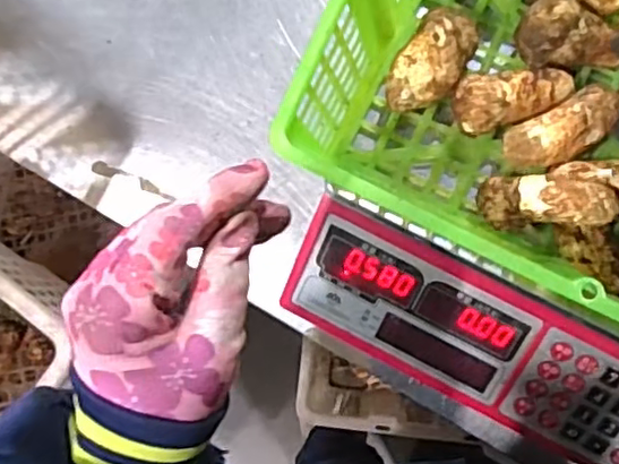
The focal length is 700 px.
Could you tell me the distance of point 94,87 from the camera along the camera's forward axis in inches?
22.99

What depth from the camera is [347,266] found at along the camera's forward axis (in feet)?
1.59

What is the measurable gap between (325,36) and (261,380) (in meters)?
0.98

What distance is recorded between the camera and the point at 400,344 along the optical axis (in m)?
0.50

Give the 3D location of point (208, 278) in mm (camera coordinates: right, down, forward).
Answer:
(-39, 18, 283)

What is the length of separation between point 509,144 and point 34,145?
0.39 meters

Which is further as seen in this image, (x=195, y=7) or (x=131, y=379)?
(x=195, y=7)

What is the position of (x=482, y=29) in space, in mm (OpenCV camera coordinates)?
(112, -130, 435)

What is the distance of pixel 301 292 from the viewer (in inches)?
19.74

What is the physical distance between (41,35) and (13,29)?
1.02 inches

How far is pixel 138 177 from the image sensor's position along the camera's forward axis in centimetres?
57.2

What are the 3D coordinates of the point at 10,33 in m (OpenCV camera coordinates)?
(-0.247, -0.167, 0.595)

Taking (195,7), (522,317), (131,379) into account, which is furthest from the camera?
(195,7)

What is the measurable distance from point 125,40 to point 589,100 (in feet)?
1.22

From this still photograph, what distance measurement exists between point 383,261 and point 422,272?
28 mm

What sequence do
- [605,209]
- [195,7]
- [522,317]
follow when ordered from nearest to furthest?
1. [605,209]
2. [522,317]
3. [195,7]

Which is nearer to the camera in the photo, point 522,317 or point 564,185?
point 564,185

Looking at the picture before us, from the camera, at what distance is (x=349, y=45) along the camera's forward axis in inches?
15.04

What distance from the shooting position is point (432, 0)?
0.44 m

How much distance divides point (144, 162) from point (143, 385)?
12.78 inches

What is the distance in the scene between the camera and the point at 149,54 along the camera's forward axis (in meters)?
0.57

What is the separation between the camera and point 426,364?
496mm

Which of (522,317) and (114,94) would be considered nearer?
(522,317)
